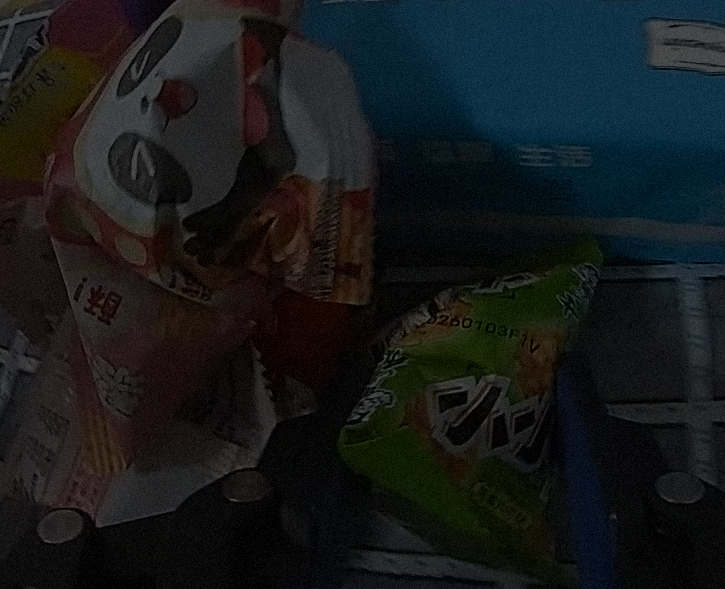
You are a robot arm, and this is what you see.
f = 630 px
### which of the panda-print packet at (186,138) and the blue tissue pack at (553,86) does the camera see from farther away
The blue tissue pack.

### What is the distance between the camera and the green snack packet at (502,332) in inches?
~4.2 inches.

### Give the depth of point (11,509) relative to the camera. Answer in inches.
~6.4 inches.

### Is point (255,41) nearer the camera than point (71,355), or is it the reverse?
Point (255,41).

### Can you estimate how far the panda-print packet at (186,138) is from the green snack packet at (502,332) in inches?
~2.4 inches.

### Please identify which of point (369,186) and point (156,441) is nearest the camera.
Point (369,186).

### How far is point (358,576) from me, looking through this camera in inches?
~5.3 inches.

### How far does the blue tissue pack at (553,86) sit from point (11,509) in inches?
~7.5 inches.

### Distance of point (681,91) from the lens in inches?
~4.2 inches.

